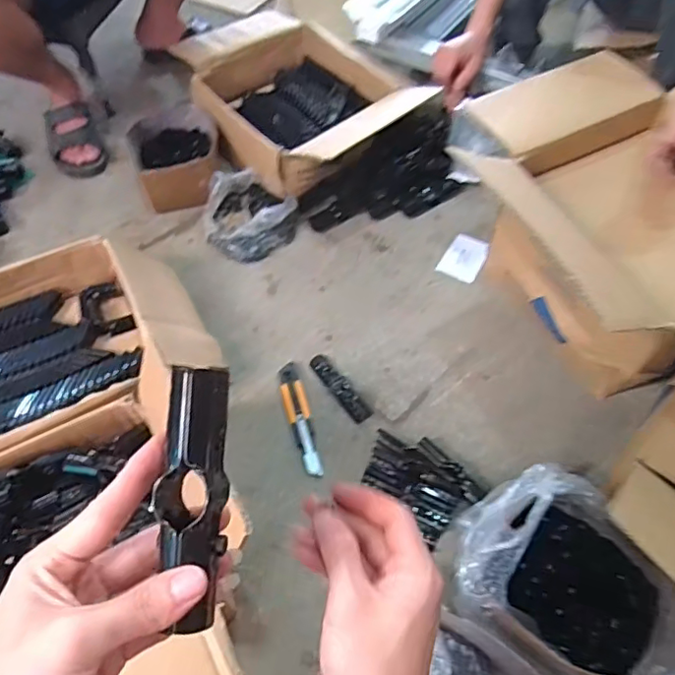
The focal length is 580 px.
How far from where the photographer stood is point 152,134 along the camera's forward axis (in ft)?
3.901

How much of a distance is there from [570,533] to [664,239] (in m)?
0.397

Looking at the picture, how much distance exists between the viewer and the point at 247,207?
1.129m

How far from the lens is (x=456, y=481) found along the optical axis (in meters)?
0.795

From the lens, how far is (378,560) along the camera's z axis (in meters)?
0.370

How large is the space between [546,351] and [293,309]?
0.418 metres

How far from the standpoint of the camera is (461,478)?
0.794 meters

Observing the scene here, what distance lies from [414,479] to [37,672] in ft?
1.996

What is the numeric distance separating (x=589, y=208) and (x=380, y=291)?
1.170 ft

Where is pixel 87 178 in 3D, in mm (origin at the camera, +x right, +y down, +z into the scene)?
(-504, -320, 1171)

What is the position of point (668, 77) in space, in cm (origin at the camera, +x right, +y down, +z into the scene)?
(53.3, -41.9, 93.8)

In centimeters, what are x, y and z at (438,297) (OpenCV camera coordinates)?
(17.4, -6.9, 100.5)

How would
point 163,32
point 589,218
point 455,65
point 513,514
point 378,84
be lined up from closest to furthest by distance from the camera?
point 513,514
point 589,218
point 455,65
point 378,84
point 163,32

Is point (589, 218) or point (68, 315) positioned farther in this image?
point (68, 315)

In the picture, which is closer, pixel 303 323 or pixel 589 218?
pixel 589 218

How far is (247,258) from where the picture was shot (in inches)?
41.06

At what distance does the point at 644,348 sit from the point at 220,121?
34.12 inches

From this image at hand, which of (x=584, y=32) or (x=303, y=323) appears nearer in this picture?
(x=303, y=323)

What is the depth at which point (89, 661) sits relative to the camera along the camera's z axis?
25.3cm

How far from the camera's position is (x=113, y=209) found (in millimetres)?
1175

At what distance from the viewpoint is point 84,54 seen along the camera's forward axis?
1.175 metres

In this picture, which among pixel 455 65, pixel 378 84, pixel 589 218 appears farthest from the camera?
pixel 378 84

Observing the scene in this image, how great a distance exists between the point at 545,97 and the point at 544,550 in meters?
0.629
